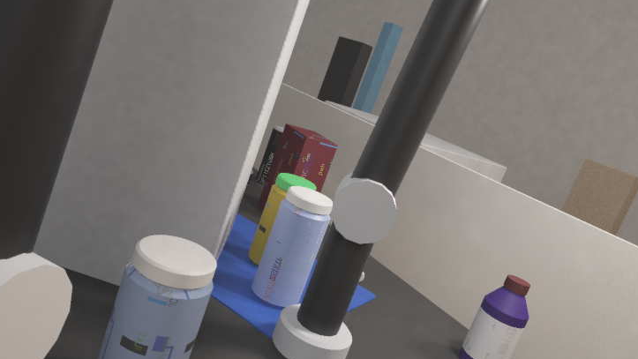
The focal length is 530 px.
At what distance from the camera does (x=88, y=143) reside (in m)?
0.541

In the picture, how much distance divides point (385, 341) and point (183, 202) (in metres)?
0.318

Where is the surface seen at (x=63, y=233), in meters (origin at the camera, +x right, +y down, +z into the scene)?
(-0.274, 0.058, 0.563)

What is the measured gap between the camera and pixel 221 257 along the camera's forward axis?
2.441ft

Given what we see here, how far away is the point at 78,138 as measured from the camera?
540 mm

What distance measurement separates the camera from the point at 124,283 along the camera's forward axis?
0.391 metres

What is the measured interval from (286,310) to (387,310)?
24.5cm

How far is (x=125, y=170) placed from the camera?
0.548 m

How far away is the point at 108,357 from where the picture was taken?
0.398 meters

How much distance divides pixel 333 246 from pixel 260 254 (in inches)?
8.90

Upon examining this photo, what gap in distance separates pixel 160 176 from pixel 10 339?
31.2 centimetres

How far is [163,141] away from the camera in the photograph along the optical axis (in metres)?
0.542

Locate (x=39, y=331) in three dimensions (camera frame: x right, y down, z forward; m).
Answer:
(-0.143, 0.078, 0.269)

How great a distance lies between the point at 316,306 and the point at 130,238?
0.212 metres

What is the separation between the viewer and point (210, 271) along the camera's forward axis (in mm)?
399

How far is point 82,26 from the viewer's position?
230mm

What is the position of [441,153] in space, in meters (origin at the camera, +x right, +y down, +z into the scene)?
(0.425, -0.089, 1.849)

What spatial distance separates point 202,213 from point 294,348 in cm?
17.1
